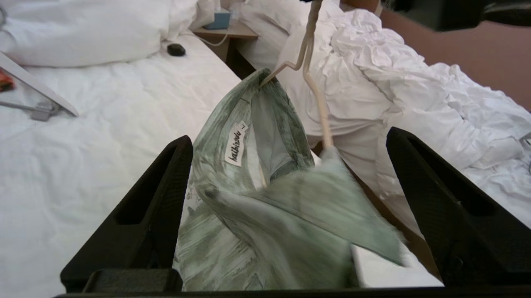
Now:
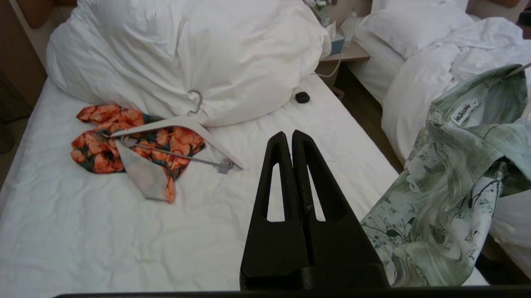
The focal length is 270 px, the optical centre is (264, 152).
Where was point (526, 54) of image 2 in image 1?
[386, 39]
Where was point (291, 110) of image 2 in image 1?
[160, 61]
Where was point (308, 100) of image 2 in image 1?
[183, 53]
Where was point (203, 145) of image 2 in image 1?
[9, 86]
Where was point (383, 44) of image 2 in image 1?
[269, 23]
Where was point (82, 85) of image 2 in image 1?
out of view
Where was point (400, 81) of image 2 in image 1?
[286, 52]
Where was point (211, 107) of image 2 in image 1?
[23, 29]
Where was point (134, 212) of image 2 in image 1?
out of view
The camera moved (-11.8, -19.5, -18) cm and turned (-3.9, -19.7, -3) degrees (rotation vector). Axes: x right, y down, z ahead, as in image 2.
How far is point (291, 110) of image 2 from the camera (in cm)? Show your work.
In image 1: (160, 61)
Lens distortion: small
Corrected for the turn = (160, 61) rotated by (3.9, 19.7, 3) degrees = (261, 44)
Parallax in y = 44 − 110 = -66 px
Pixels from centre = 44 − 152 = -108 px
Depth = (focal length × move down − pixels from centre × move ahead) / parallax = (270 × (-19.5) − (-108) × (-18)) / (-66) = (-5265 − 1944) / (-66) = -7209 / (-66) = 109.2 cm
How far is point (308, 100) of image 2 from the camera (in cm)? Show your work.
In image 1: (183, 53)
Lens distortion: small
Corrected for the turn = (183, 53) rotated by (3.9, 19.7, 3) degrees = (283, 34)
Parallax in y = 34 − 100 = -66 px
Pixels from centre = 34 − 152 = -118 px
Depth = (focal length × move down − pixels from centre × move ahead) / parallax = (270 × (-19.5) − (-118) × (-18)) / (-66) = (-5265 − 2124) / (-66) = -7389 / (-66) = 112.0 cm
